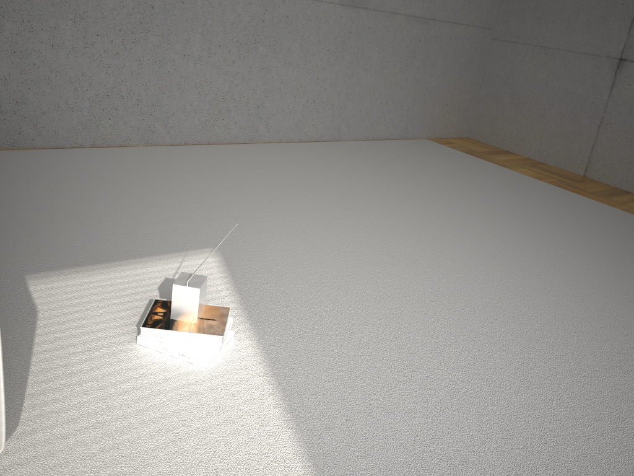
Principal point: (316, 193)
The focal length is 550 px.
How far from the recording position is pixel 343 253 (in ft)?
8.93

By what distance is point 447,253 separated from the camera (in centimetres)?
292

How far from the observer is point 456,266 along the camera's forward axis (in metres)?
2.77

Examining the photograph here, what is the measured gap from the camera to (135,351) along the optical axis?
1771 millimetres

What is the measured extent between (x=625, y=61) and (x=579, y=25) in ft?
1.86

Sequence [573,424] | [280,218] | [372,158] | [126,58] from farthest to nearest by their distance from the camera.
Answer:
[372,158] → [126,58] → [280,218] → [573,424]

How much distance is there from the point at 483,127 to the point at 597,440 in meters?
4.70

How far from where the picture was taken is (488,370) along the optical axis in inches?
76.9

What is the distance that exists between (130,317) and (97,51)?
2.30 m

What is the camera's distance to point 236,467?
1392mm

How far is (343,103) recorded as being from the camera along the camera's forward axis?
4.99m

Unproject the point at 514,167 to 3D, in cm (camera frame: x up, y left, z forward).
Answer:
(25, -184, 510)

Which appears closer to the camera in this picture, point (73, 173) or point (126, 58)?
point (73, 173)

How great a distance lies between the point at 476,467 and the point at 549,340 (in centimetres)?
88

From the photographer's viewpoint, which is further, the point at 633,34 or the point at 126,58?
the point at 633,34

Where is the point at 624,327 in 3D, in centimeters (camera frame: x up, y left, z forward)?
(-59, -136, 241)

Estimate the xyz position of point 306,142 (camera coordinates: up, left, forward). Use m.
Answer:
(0.46, 0.09, 4.86)

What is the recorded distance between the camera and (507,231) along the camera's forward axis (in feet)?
11.1

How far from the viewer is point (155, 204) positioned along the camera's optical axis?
2972 mm

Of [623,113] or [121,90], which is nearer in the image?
[121,90]

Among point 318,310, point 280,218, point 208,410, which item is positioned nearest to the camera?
point 208,410

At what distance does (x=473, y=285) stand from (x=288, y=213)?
1.10 m

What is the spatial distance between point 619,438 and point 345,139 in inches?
147
